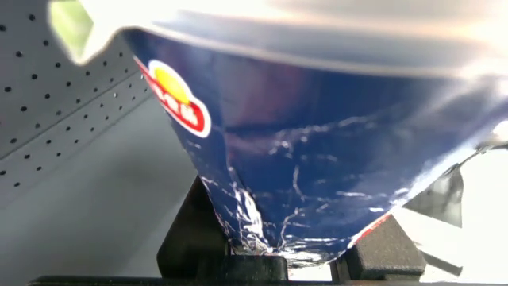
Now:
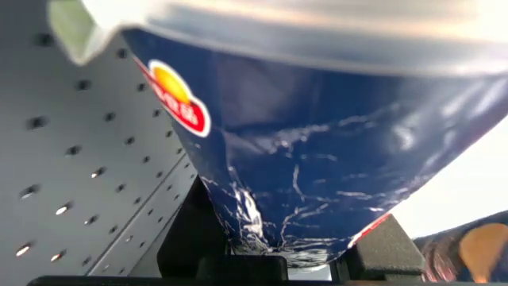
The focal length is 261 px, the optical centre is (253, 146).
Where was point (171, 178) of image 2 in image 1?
[104, 98]
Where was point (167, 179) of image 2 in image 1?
[100, 97]
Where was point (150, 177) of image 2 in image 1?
[89, 88]
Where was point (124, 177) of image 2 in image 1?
[72, 77]
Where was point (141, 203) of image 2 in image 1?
[80, 105]
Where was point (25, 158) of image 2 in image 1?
[22, 34]
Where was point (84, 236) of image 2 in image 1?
[41, 105]
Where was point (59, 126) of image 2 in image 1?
[42, 25]
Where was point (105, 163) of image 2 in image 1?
[62, 60]
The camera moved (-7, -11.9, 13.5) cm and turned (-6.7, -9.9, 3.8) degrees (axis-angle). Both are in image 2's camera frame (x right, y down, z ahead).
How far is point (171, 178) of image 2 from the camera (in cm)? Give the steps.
In image 1: (104, 98)
Lens distortion: small
With the camera's turn undone = (104, 98) rotated by (6.7, 9.9, -3.8) degrees = (152, 79)
Disparity in y = 79 - 178 = -99 px
Pixels from centre = 79 - 146 = -67 px
Depth = (focal length * move down - pixels from centre * move ahead) / disparity = (261 * (-11.9) - (-67) * 13.5) / (-99) = (-3105.9 - (-904.5)) / (-99) = -2201.4 / (-99) = 22.2 cm
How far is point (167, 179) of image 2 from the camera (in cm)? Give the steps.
In image 1: (100, 97)
Lens distortion: small
With the camera's turn undone = (100, 97) rotated by (6.7, 9.9, -3.8) degrees = (149, 78)
Disparity in y = 78 - 179 = -101 px
Pixels from centre = 78 - 146 = -68 px
Depth = (focal length * move down - pixels from centre * move ahead) / disparity = (261 * (-11.9) - (-68) * 13.5) / (-101) = (-3105.9 - (-918)) / (-101) = -2187.9 / (-101) = 21.7 cm
